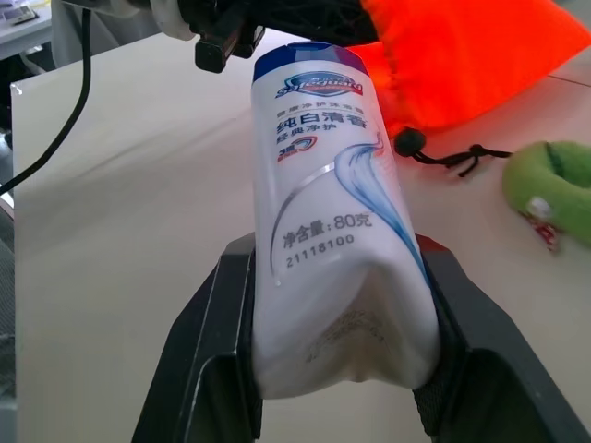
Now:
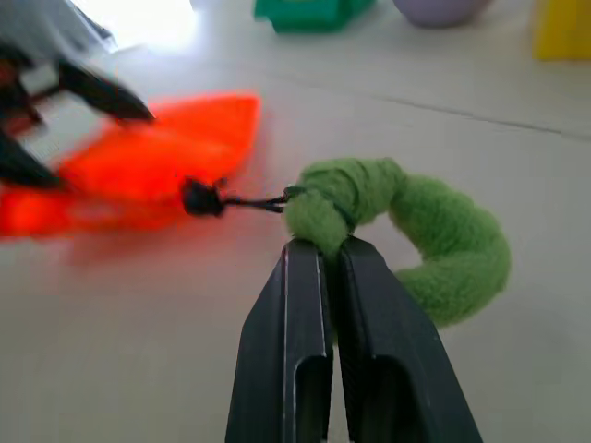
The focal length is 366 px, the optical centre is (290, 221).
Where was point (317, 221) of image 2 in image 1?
moved
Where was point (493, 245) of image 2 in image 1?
moved
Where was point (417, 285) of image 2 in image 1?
on the gripper
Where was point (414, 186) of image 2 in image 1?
moved
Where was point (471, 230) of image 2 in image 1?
moved
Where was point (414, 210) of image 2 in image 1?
moved
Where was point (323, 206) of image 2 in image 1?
moved
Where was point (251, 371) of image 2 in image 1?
on the gripper
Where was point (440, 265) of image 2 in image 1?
on the gripper
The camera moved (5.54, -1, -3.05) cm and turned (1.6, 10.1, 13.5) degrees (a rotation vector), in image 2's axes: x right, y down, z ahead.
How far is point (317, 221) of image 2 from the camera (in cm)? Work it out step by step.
Match in image 1: it moved, so can't triangulate
Estimated depth ≈ 8.5 cm
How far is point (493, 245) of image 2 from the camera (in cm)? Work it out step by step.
Match in image 1: it moved, so can't triangulate
Estimated depth ≈ 9.8 cm
